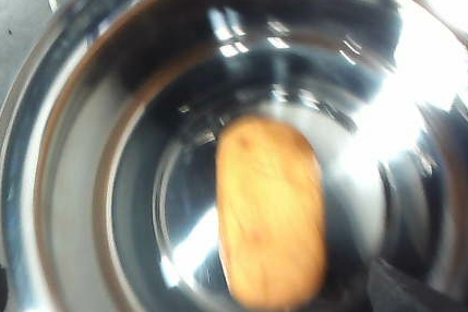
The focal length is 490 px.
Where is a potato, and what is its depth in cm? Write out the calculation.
Pixel: (270, 180)
Edge pixels: (266, 118), (275, 311)
Size in the image = sqrt((275 - 266)^2 + (311 - 118)^2) = 193 px
True size ≈ 9.2 cm
Depth = focal length * true size / size in the image = 490 * 9.2 / 193 = 23.4 cm
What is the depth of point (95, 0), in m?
0.217
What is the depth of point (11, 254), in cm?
21.1
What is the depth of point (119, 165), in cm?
25.9
